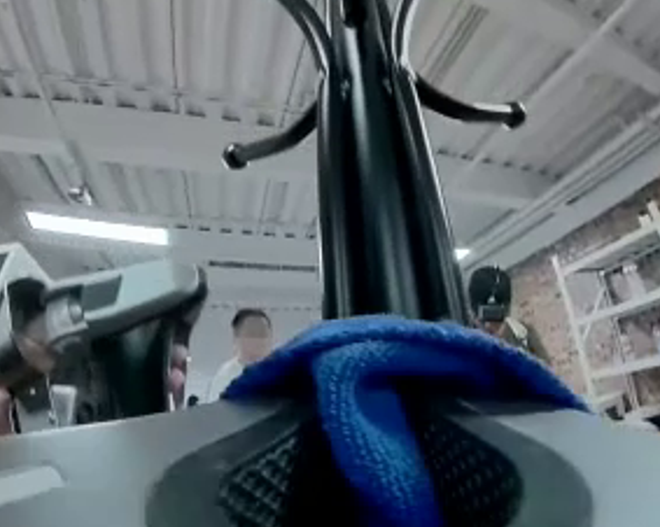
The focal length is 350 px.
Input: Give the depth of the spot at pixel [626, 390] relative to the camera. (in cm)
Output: roughly 247.2cm
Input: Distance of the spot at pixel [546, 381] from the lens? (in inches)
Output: roughly 3.5in
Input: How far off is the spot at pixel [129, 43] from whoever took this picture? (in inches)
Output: roughly 70.3in
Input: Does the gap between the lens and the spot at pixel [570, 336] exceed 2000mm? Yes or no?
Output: yes
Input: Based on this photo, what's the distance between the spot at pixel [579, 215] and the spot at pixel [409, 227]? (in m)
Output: roughly 3.801m
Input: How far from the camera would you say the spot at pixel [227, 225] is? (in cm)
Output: roughly 413.3cm
